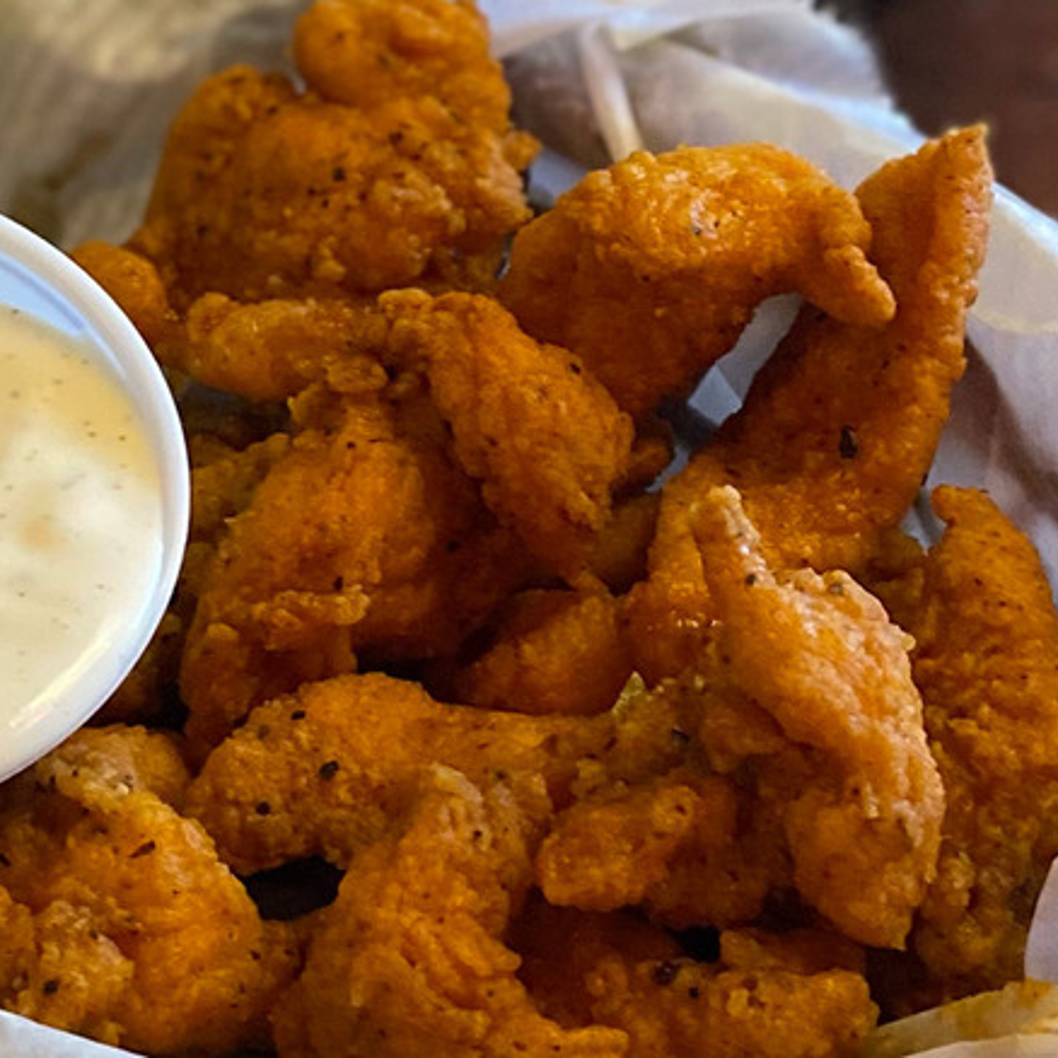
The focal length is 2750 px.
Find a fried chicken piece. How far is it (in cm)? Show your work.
Location: (834, 404)
Edge pixels: (660, 675), (979, 129)
Span in the image = sqrt((979 - 660)**2 + (675 - 129)**2) = 632 px
Actual span ~ 5.8 cm
Distance = focal length * actual span / span in the image = 2750 * 5.8 / 632 = 25.2 cm
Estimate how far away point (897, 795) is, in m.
0.22
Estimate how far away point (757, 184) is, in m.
0.25
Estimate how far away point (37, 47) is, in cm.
30.1
